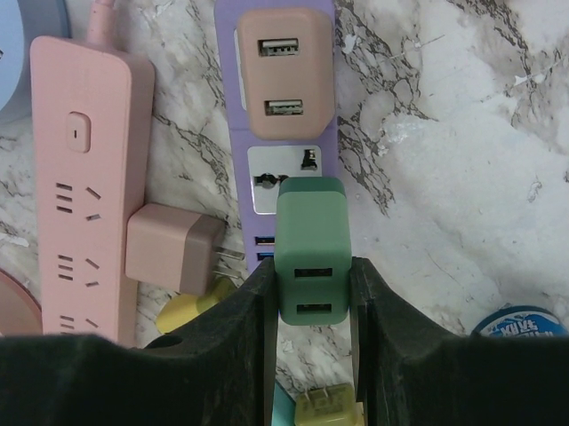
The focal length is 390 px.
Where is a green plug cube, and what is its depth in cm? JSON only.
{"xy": [312, 232], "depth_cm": 13.0}
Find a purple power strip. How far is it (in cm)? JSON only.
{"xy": [258, 224], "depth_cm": 19.0}
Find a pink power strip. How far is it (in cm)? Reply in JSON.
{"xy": [92, 82], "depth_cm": 16.7}
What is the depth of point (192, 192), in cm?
21.7
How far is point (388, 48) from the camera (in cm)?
18.5
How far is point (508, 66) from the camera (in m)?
0.187
